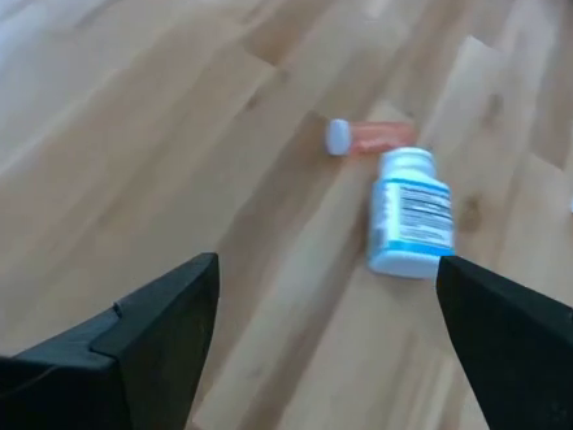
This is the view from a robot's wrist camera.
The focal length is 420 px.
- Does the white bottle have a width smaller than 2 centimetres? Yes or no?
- no
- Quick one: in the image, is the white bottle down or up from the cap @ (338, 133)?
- down
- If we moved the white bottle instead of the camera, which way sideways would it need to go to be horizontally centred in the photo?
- left
